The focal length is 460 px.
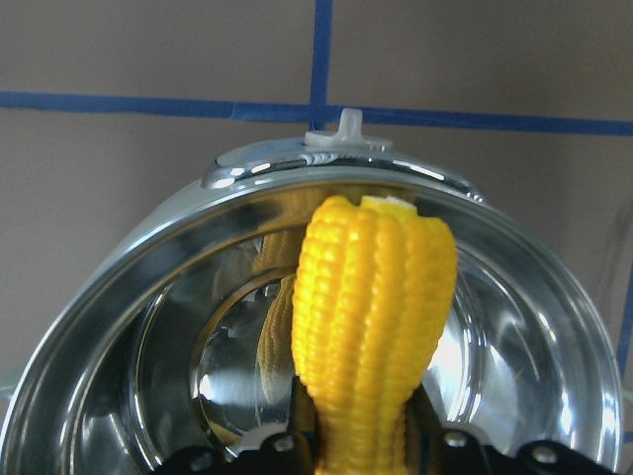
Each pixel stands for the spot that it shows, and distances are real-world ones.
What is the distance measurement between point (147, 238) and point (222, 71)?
0.152m

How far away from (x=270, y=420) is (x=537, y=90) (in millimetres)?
264

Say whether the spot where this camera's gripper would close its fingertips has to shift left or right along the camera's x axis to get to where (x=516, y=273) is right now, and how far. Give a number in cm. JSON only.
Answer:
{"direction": "right", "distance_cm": 6.7}

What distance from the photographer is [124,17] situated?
251 millimetres

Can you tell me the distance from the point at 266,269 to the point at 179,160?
89mm

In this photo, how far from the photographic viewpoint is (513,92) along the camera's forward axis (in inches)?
11.52

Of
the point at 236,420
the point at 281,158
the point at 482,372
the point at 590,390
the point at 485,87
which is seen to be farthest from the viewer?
the point at 485,87

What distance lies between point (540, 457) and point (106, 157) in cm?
25.6

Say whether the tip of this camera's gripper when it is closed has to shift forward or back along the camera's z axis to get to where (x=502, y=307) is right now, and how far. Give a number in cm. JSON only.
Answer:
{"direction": "forward", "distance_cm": 4.8}

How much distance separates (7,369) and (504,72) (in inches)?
14.18

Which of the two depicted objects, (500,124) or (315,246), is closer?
(315,246)

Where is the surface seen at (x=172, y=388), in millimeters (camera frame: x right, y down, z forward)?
(-80, 81, 245)

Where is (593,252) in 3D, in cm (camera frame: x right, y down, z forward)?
(19.4, 1.1, 32.5)

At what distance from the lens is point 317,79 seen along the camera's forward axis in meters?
0.273

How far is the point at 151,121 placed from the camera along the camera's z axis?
10.40 inches

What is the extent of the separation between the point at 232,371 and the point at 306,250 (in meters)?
0.151

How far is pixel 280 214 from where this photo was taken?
16.4cm

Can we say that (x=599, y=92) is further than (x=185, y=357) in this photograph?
Yes

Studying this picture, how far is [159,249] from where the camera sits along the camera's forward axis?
0.151 meters

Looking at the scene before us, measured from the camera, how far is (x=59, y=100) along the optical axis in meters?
0.255

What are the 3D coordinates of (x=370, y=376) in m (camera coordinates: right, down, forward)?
(0.014, 0.040, 0.129)

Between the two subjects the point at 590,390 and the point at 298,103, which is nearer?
the point at 590,390

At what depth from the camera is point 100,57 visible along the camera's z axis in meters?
0.254

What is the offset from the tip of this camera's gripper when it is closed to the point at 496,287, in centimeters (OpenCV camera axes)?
(6.5, -3.6, 4.0)

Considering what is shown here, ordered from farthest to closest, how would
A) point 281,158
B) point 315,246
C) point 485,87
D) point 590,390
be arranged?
point 485,87 → point 590,390 → point 281,158 → point 315,246

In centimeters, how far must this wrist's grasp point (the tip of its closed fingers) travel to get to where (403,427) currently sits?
2.7

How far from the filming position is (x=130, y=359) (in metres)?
0.216
